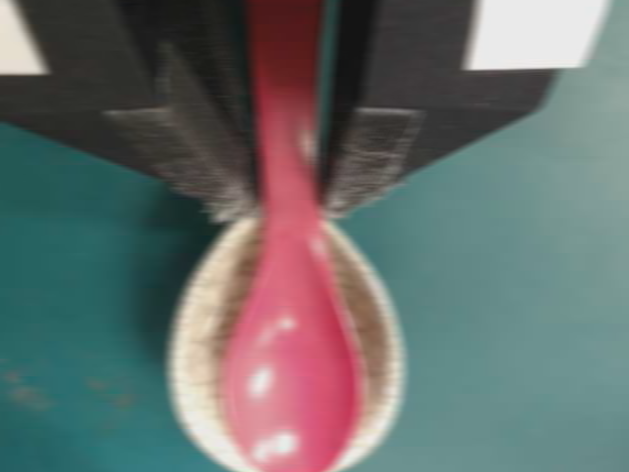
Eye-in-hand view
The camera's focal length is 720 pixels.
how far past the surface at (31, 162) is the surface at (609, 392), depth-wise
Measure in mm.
37mm
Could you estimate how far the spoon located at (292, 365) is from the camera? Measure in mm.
194mm
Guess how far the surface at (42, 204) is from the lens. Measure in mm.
192mm
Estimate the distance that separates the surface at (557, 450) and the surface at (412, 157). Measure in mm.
161mm
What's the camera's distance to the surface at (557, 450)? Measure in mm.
235mm
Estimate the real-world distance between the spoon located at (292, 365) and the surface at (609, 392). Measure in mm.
104mm
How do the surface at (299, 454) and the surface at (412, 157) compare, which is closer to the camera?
The surface at (412, 157)
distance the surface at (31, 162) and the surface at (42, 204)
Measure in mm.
12mm
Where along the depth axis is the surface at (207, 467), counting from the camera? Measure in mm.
240mm
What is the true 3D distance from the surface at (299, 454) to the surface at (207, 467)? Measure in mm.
54mm
